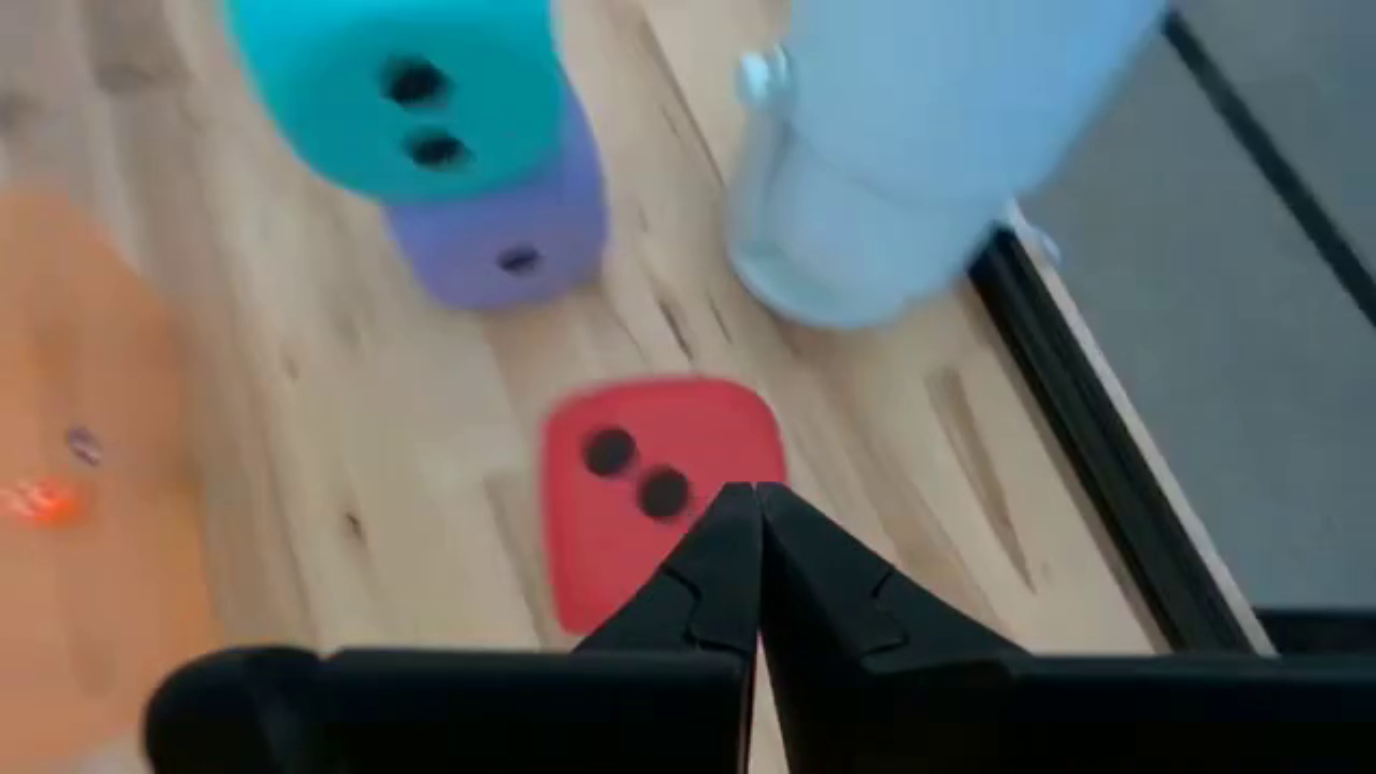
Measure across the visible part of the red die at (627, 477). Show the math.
Real size ≈ 8.0 cm
Opposite edges: (546, 541), (742, 388)
Size in pixels = √((742 - 546)² + (541 - 388)²) = 249 px
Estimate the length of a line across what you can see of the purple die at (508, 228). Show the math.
Real size ≈ 8.2 cm
Opposite edges: (424, 284), (599, 170)
Size in pixels = √((599 - 424)² + (284 - 170)²) = 209 px
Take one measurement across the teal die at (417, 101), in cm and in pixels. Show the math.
Real size ≈ 7.7 cm
Opposite edges: (263, 101), (560, 101)
Size in pixels = 560 - 263 = 297 px
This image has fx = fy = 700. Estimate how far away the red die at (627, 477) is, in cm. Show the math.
Depth = focal length · real size / size in pixels = 700 · 8.0 / 249 = 22.5 cm
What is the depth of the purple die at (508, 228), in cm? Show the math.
Depth = focal length · real size / size in pixels = 700 · 8.2 / 209 = 27.5 cm
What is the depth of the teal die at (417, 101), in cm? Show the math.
Depth = focal length · real size / size in pixels = 700 · 7.7 / 297 = 18.1 cm
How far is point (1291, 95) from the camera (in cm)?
148.2
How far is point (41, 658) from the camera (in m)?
0.253
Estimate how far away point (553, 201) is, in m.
0.252
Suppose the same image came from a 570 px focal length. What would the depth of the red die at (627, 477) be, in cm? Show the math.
Depth = focal length · real size / size in pixels = 570 · 8.0 / 249 = 18.3 cm
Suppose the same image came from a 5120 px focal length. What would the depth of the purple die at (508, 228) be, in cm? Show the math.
Depth = focal length · real size / size in pixels = 5120 · 8.2 / 209 = 200.9 cm
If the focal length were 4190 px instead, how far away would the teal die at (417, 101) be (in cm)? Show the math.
Depth = focal length · real size / size in pixels = 4190 · 7.7 / 297 = 108.6 cm
